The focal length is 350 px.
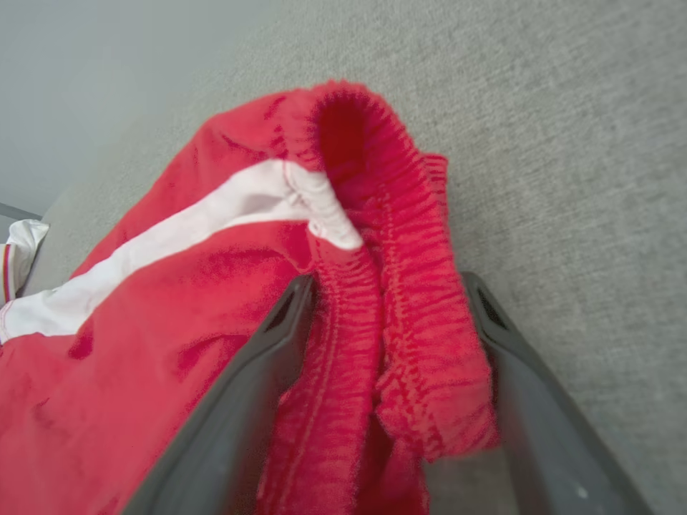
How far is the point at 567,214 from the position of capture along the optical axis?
0.08 m

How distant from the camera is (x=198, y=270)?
12.4 cm

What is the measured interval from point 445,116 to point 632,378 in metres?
0.09

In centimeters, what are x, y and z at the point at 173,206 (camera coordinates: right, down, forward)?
(-6.4, -1.9, 13.7)

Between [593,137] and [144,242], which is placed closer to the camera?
[593,137]

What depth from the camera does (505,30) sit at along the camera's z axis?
107 mm

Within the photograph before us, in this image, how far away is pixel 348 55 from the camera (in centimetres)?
15.3

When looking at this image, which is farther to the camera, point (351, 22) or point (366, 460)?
point (351, 22)

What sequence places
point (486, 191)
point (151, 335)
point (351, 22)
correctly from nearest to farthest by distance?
point (486, 191)
point (151, 335)
point (351, 22)

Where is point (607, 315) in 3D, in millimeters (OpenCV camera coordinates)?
(57, 13, 71)

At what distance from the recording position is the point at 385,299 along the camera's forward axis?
0.285ft

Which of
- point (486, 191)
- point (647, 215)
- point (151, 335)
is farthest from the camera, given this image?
point (151, 335)

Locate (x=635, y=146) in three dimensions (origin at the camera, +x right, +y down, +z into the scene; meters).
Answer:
(0.068, -0.026, 0.076)

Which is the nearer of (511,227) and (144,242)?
(511,227)

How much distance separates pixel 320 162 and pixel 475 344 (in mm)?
53

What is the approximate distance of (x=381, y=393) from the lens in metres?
0.08

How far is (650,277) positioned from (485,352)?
38mm

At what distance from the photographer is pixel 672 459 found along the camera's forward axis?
59 millimetres

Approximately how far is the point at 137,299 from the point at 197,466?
97 millimetres

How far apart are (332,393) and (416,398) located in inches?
0.84

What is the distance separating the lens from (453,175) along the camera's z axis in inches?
4.06

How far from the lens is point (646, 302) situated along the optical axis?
0.07 metres

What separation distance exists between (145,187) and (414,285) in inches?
8.89
